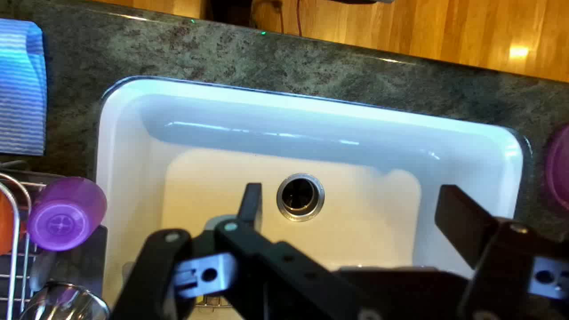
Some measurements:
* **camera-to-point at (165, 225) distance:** 0.70 m
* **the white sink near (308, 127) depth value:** 0.69 m
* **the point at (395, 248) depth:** 0.80 m
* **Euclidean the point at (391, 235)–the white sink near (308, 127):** 0.35 m
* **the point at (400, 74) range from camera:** 0.52 m
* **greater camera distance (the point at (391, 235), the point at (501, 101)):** the point at (391, 235)
